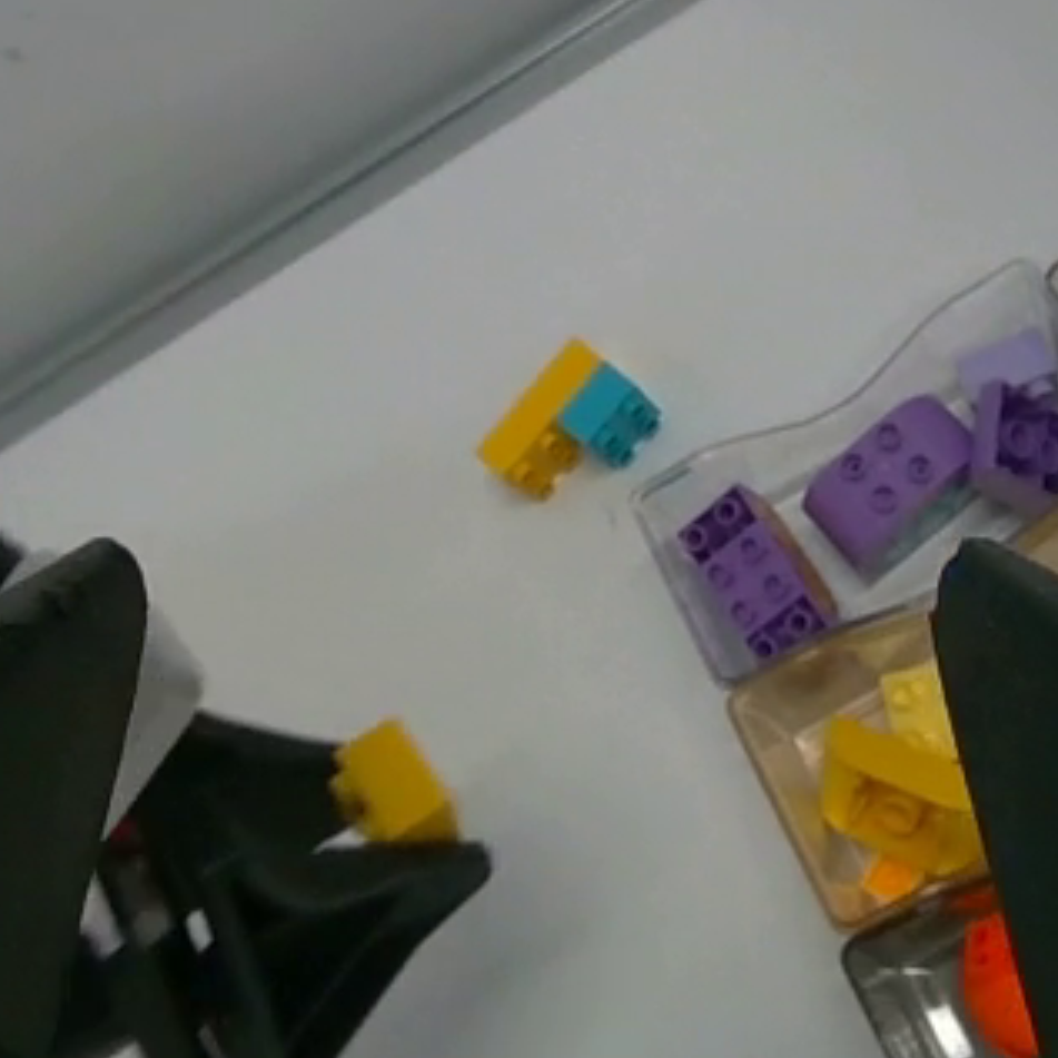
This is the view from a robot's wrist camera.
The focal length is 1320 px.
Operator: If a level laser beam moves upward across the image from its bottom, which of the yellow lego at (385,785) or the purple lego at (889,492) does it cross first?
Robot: The yellow lego.
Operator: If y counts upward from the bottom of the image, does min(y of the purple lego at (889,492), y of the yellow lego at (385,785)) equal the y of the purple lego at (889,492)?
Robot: No.
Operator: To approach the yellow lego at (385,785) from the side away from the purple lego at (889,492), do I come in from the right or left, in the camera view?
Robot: Left.
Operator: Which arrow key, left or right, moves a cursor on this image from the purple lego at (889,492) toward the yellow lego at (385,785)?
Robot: Left.
